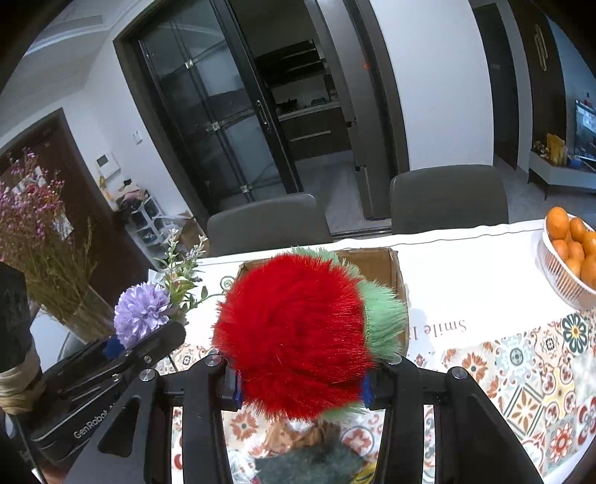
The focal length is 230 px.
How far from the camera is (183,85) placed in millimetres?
1042

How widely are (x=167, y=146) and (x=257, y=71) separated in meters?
0.822

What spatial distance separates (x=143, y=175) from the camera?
4.718 ft

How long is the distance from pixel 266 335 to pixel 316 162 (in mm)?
3338

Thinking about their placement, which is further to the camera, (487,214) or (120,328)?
(487,214)

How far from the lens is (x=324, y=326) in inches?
2.79

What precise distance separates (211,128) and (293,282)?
62.45 inches

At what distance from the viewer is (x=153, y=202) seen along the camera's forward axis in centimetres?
156.4

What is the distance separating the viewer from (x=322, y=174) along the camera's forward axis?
278.3 cm

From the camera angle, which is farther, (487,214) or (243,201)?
(243,201)

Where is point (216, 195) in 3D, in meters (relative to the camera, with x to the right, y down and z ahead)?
(-0.659, -0.477, 1.663)

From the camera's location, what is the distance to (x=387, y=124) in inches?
43.71

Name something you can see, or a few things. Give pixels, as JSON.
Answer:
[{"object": "patterned runner", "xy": [522, 376]}]

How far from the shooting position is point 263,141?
1.317 metres

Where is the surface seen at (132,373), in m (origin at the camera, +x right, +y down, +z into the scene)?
(-0.091, 0.063, 0.086)

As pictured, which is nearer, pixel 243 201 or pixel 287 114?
pixel 243 201

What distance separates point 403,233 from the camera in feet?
1.803

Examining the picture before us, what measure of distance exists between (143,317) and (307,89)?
3.597 meters
